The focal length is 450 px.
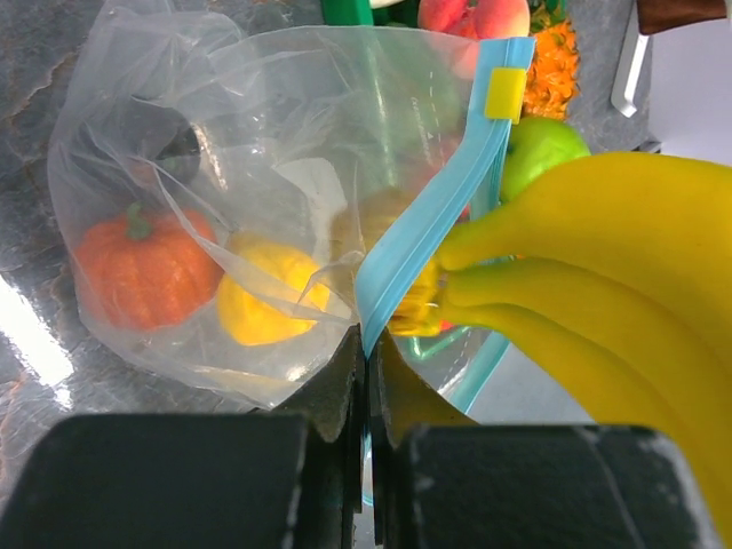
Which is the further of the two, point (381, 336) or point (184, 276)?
point (184, 276)

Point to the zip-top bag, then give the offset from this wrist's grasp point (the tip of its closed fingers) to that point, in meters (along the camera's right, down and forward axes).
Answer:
[170,126], offset (-0.131, -0.117, 0.143)

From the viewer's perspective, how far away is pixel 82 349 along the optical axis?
29.5 centimetres

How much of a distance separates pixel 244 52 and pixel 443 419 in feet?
1.01

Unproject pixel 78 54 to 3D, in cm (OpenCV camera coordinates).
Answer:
(-16.9, -12.8, 25.5)

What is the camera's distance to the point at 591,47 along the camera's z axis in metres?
0.57

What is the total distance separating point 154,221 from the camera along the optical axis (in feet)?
0.96

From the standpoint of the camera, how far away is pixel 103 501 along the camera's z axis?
0.098ft

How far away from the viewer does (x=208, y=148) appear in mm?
304

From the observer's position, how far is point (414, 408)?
83mm

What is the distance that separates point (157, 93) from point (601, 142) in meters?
0.60

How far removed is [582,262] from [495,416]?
1.855 feet

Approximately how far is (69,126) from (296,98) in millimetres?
143

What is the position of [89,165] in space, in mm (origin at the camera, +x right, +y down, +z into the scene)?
(-173, -68, 272)

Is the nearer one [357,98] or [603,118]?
[357,98]

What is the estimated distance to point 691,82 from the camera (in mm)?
697

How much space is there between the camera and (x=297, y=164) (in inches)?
12.79

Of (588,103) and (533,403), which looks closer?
(588,103)

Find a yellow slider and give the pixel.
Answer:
(506,94)
